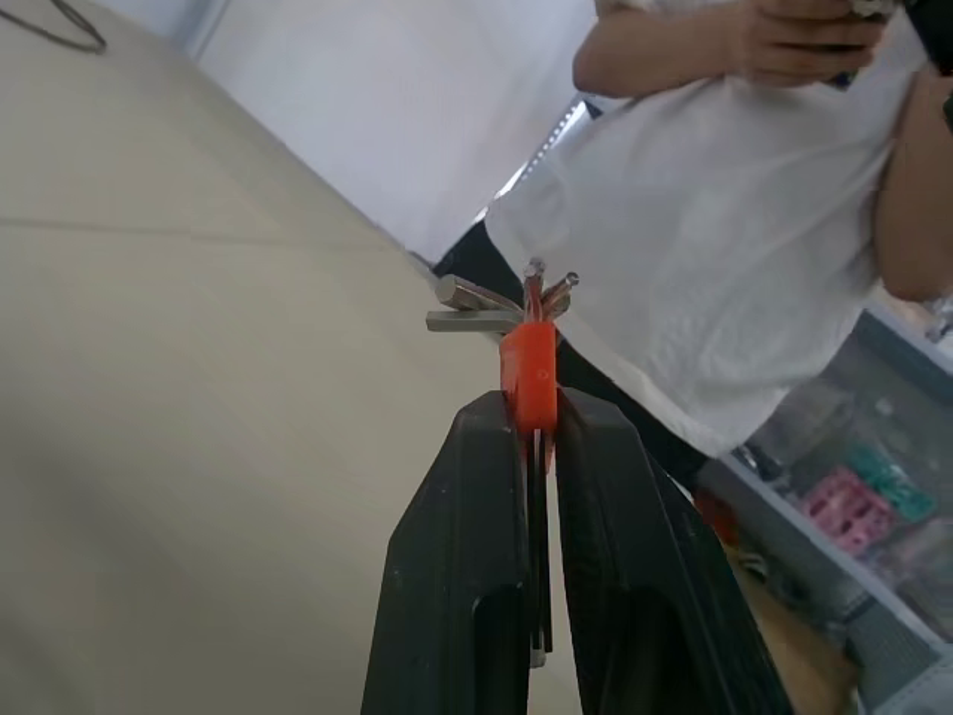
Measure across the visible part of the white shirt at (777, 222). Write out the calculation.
Physical span ≈ 30.5 cm
Edge pixels: (660, 93), (860, 312)
Span in pixels = √((860 - 660)² + (312 - 93)²) = 297 px
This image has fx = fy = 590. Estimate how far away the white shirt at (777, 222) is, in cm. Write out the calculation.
Depth = focal length · physical span / span in pixels = 590 · 30.5 / 297 = 60.6 cm
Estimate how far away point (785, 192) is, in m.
0.548
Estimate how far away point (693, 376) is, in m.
0.591
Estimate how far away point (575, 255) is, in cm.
60.8
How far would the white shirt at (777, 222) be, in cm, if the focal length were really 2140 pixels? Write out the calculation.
Depth = focal length · physical span / span in pixels = 2140 · 30.5 / 297 = 219.8 cm
